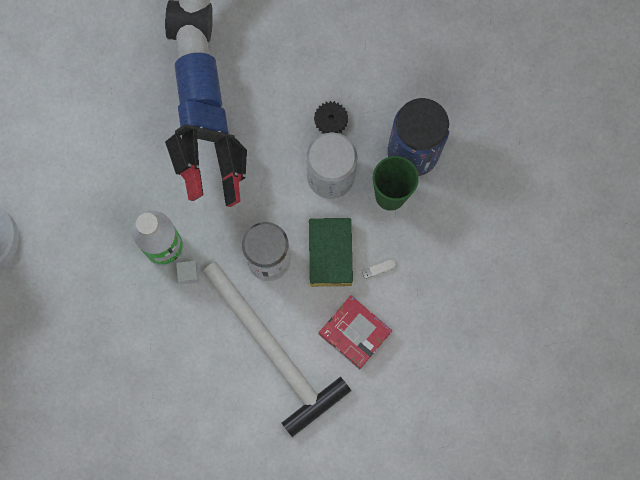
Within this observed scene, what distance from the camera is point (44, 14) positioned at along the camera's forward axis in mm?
1636

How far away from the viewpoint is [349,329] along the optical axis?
4.944ft

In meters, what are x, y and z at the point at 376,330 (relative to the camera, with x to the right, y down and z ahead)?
(0.083, 0.134, 1.507)

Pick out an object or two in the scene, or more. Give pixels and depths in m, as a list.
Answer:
- bottle [157, 238]: 1.422 m
- can [266, 251]: 1.434 m

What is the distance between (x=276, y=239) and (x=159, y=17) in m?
0.45

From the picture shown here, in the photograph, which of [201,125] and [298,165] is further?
[298,165]

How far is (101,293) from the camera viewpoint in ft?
5.07

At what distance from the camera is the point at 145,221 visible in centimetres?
139.8

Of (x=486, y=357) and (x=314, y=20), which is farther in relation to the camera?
(x=314, y=20)

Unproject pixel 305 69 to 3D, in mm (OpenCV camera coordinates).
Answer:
(-23, -270, 1619)

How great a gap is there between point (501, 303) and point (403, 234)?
181mm

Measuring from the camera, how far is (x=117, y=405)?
59.48 inches

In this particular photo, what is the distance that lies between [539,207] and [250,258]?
465mm

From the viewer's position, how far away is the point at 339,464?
1495 mm

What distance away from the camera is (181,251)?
1.54 meters

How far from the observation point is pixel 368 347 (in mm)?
1502

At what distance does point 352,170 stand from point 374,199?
4.51 inches
